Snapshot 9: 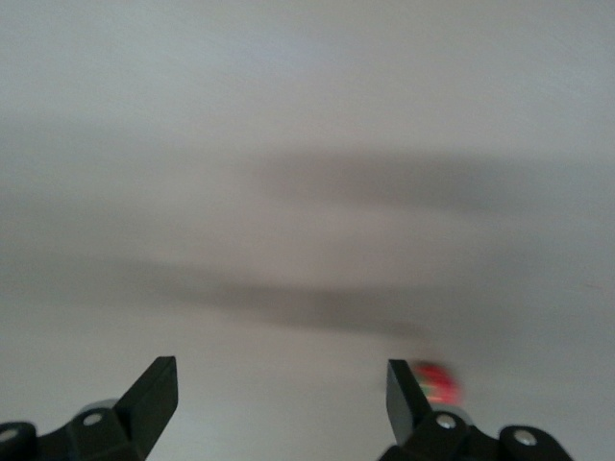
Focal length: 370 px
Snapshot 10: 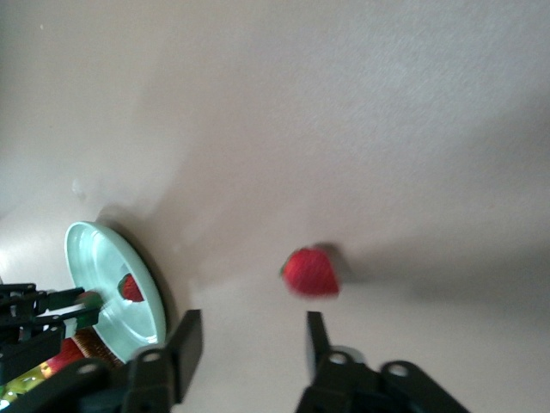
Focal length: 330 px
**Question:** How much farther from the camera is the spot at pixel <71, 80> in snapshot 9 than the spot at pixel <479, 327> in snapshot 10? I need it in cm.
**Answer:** 3.3 cm

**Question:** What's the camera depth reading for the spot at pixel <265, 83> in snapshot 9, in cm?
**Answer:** 21.3 cm

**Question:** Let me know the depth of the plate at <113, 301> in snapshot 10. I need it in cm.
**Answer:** 47.7 cm

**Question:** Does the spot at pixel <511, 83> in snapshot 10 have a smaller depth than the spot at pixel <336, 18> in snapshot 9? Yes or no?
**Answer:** yes

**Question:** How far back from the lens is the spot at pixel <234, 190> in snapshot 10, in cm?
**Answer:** 27.3 cm

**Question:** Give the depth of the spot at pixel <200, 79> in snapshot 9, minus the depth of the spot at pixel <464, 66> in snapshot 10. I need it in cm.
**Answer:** 6.1 cm

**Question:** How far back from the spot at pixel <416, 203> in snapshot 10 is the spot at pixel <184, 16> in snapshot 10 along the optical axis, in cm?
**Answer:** 6.3 cm

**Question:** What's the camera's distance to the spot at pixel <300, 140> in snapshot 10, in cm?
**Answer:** 22.0 cm

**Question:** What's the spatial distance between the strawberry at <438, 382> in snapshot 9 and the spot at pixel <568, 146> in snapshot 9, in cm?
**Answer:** 17.2 cm

